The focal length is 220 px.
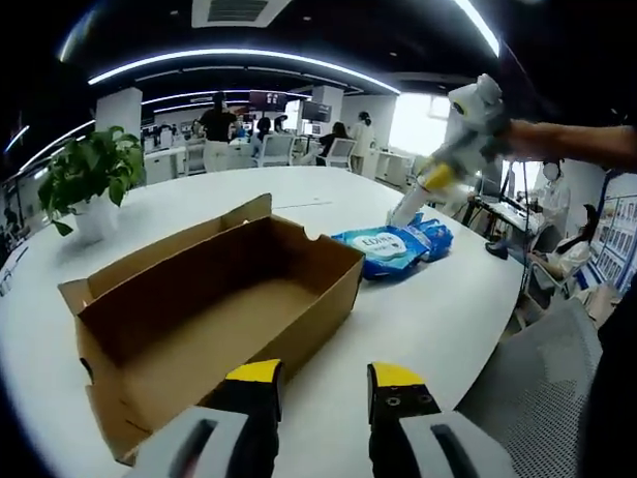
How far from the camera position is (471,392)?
0.537 ft

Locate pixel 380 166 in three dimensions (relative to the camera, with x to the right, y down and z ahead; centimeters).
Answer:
(128.1, -156.8, 432.1)

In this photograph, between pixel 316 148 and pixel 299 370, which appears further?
pixel 316 148

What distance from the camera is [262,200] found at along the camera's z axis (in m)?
0.332

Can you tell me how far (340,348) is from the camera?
0.226 meters

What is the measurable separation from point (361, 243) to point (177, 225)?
430 millimetres

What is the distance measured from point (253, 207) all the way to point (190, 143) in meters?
2.894

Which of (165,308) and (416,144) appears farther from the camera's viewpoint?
(416,144)

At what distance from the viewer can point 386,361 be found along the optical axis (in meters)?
0.212

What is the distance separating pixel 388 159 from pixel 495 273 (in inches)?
170.46

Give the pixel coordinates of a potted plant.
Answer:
[89, 179]

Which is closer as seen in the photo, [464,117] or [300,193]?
[464,117]

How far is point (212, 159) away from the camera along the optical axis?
2406mm

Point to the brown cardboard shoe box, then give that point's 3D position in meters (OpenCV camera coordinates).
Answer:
(218, 314), at (-0.128, 0.092, 0.245)

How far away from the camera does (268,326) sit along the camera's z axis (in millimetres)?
240

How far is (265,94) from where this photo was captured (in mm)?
2605

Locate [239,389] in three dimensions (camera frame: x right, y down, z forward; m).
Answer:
(-0.031, 0.057, 0.065)

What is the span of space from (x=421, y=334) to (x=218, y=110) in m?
2.886

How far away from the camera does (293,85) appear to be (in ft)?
16.498
